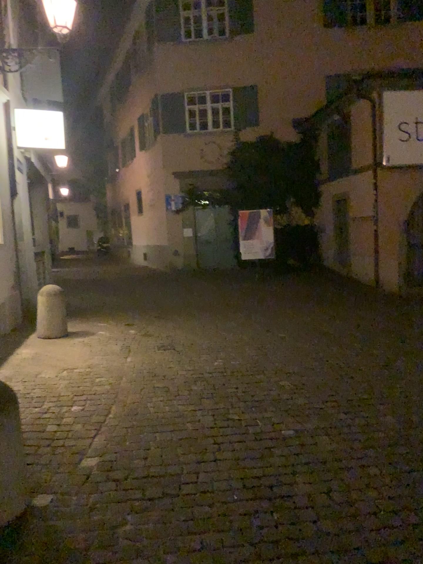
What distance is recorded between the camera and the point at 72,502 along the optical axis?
97.6 inches

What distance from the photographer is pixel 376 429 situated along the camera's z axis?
11.0 ft

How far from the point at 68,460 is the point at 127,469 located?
40 centimetres

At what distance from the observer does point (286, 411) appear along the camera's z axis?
12.1 ft

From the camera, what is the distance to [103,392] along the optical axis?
4.09 metres

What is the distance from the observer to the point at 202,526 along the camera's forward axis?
227 centimetres

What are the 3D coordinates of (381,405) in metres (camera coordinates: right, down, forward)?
(1.38, 1.05, 3.80)

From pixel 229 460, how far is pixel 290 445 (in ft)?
1.53

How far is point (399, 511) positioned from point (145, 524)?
1298 mm

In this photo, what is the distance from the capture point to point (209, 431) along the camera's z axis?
3.33 meters

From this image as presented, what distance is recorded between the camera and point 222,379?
14.5ft

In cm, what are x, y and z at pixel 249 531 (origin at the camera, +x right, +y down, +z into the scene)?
(18, 122, 224)

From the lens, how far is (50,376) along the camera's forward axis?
4.52m

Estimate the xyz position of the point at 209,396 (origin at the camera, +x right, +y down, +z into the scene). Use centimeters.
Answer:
(-1, 103, 400)

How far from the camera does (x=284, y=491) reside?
2574 mm
